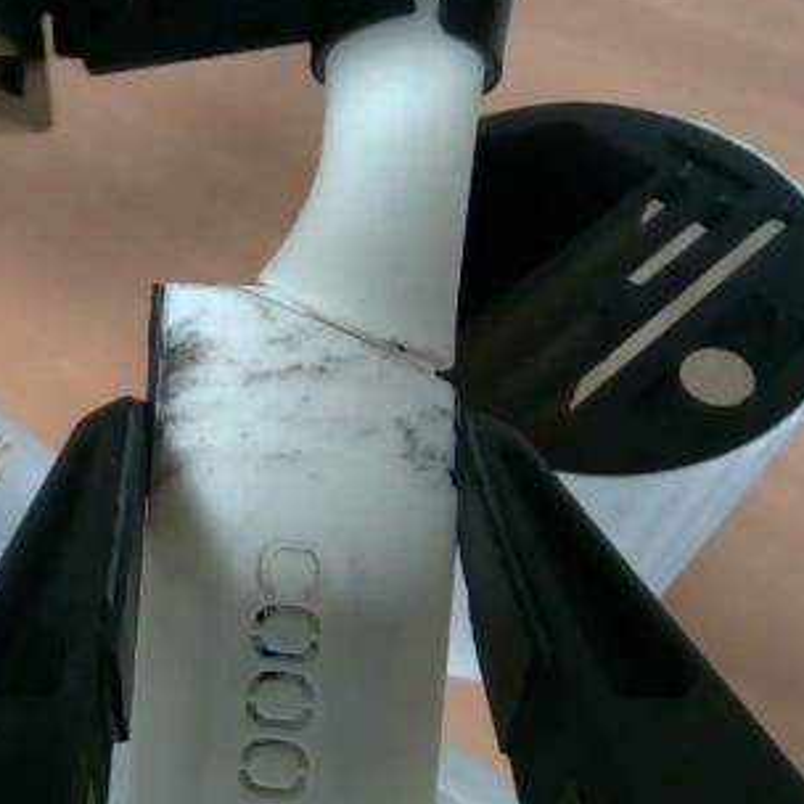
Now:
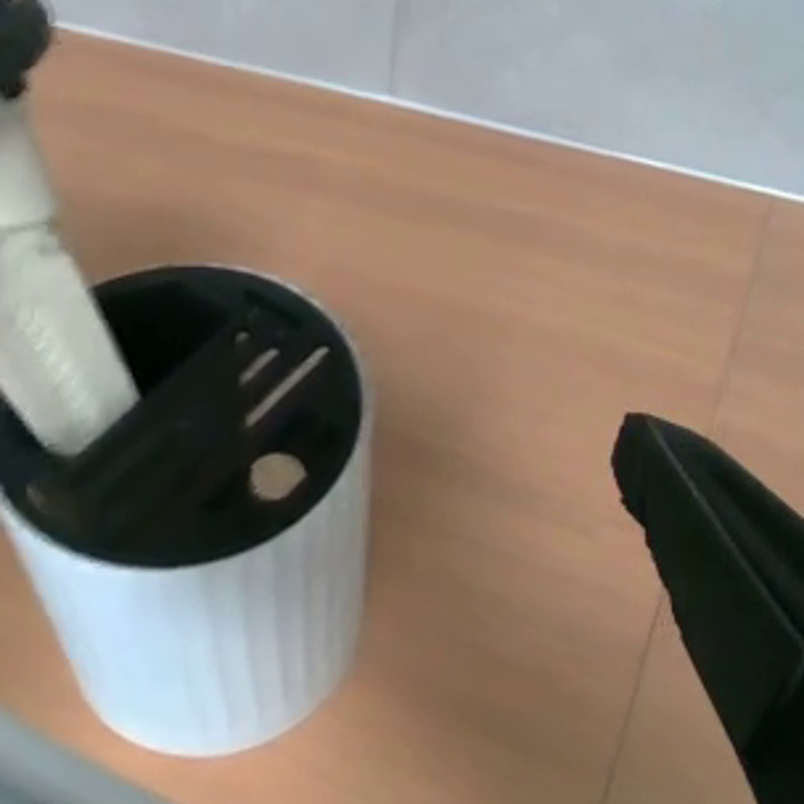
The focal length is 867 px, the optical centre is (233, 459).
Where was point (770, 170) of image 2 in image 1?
out of view
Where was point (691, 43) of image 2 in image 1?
out of view
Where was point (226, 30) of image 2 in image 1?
out of view
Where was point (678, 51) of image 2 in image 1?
out of view
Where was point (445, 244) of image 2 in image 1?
[798, 123]
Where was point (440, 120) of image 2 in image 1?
out of view
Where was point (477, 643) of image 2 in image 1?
out of view
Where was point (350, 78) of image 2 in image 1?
out of view
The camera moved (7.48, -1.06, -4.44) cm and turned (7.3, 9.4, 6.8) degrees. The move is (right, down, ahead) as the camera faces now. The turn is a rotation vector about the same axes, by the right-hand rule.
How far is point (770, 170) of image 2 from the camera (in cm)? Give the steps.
Same point in image 1: out of view, so can't triangulate
Depth by eye ~ 59.7 cm
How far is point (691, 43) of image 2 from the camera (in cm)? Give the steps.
Same point in image 1: out of view, so can't triangulate
Depth by eye ~ 56.3 cm
